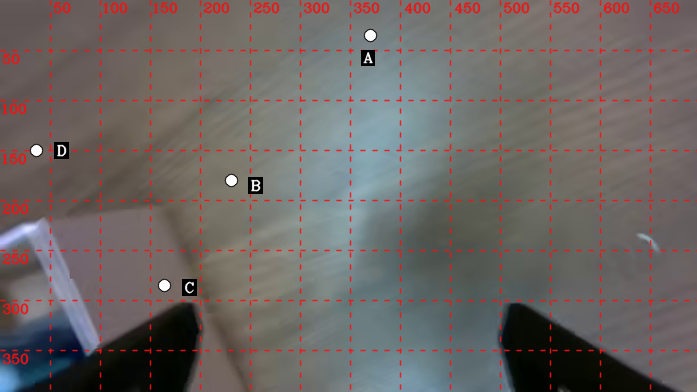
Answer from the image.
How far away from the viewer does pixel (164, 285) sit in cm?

27 cm.

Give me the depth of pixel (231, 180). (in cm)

29 cm.

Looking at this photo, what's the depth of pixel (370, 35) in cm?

26 cm.

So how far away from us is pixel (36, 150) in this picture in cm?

32 cm.

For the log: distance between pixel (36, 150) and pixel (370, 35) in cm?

31 cm.

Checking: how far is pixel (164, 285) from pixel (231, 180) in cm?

10 cm.

